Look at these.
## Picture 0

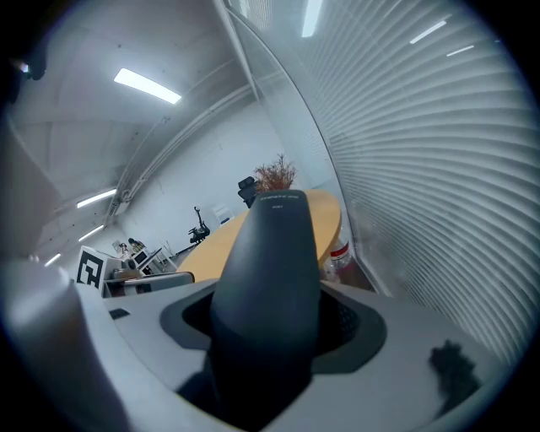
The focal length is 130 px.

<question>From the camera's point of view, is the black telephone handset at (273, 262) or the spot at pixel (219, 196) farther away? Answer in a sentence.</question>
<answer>Checking the spot at pixel (219, 196) against the black telephone handset at (273, 262), the farther from the camera turns out to be the spot at pixel (219, 196).</answer>
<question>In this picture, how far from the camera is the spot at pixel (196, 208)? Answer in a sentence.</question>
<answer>In this image, the depth of the spot at pixel (196, 208) is roughly 2.96 m.</answer>
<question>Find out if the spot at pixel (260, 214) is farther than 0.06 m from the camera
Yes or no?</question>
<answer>yes</answer>
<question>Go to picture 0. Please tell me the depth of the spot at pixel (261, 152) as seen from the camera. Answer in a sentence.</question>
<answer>The distance from the camera to the spot at pixel (261, 152) is 2.73 m.</answer>
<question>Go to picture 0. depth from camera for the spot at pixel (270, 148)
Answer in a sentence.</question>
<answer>The spot at pixel (270, 148) appears at a camera distance of 2.69 m.</answer>
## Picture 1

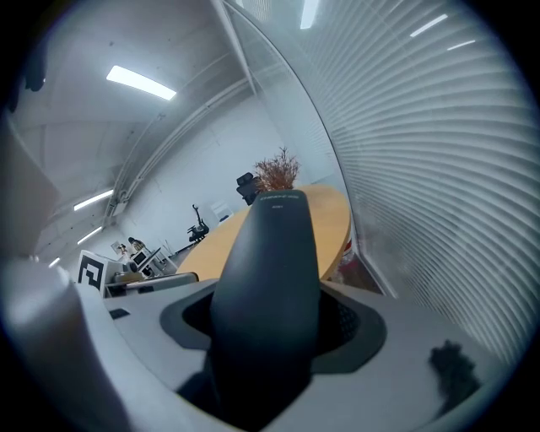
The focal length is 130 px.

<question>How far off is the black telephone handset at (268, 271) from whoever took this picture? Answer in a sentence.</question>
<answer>The range from the camera to the black telephone handset at (268, 271) is 0.08 m.</answer>
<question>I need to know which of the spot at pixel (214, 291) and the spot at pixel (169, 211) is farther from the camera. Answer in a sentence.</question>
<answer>Checking the spot at pixel (214, 291) against the spot at pixel (169, 211), the farther from the camera turns out to be the spot at pixel (169, 211).</answer>
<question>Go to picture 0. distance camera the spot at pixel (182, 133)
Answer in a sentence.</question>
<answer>The distance from the camera to the spot at pixel (182, 133) is 2.29 m.</answer>
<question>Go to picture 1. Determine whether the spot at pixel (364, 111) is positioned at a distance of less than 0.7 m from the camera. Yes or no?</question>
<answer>yes</answer>
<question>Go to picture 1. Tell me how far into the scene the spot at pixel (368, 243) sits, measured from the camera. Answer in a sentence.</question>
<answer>From the lens, the spot at pixel (368, 243) is about 0.72 m away.</answer>
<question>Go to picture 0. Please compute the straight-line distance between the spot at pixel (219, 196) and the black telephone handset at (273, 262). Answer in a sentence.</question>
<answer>The actual distance between the spot at pixel (219, 196) and the black telephone handset at (273, 262) is close to 3.35 m.</answer>
